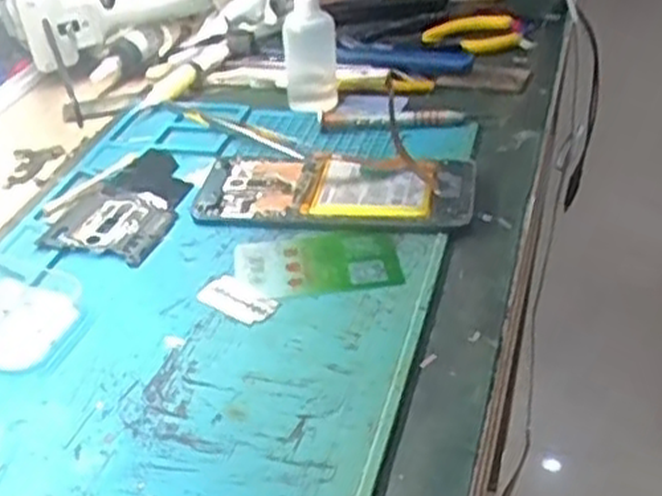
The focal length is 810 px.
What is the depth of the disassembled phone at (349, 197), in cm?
47.3
